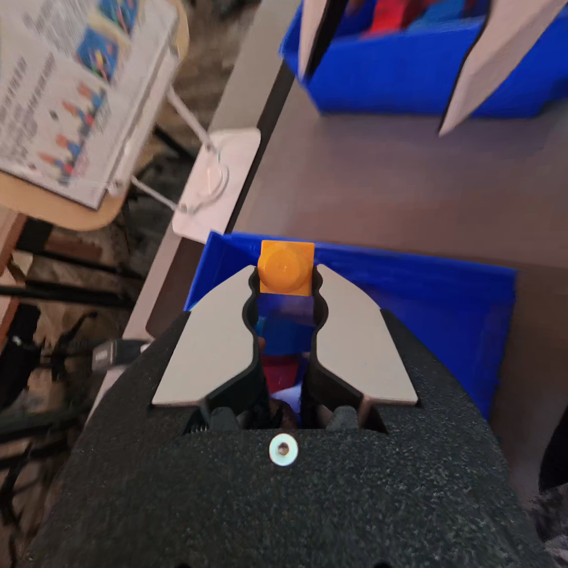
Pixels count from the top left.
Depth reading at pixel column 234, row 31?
Its depth is about 190.9 cm.

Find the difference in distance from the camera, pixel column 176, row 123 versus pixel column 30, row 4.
Pixel column 176, row 123 is farther by 183.7 cm.

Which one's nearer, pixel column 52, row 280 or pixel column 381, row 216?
That's pixel column 381, row 216.

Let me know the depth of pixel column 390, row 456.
Close to 4.8 cm.

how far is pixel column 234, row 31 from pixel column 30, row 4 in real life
Close to 241.4 cm.

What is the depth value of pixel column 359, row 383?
I'd say 6.7 cm.

